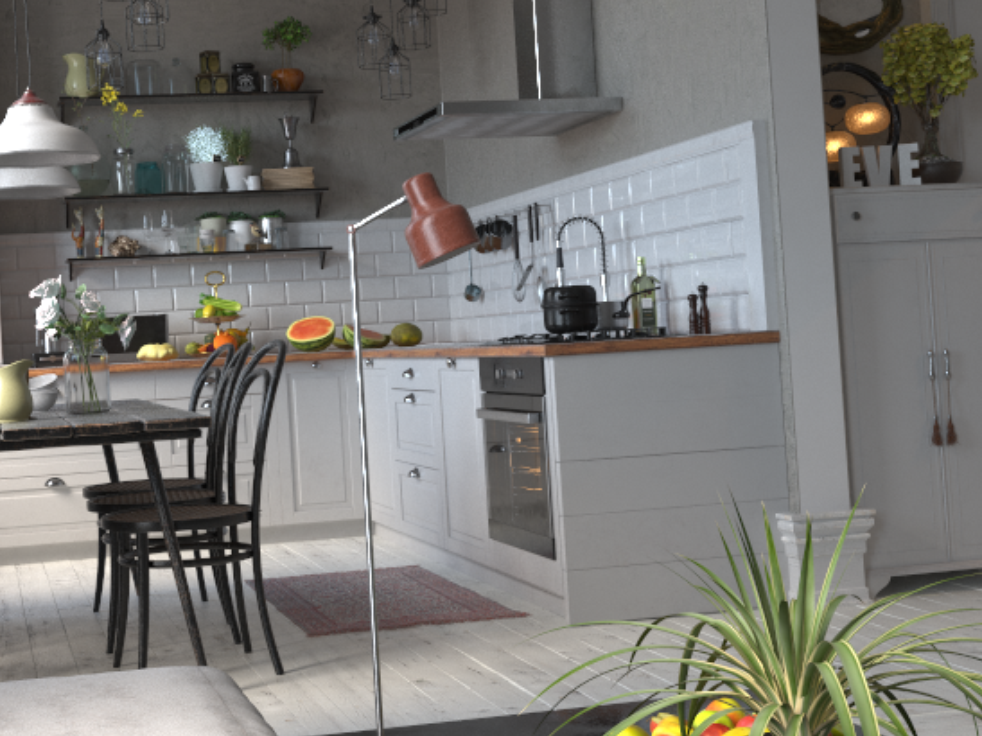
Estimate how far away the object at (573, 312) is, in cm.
508.5
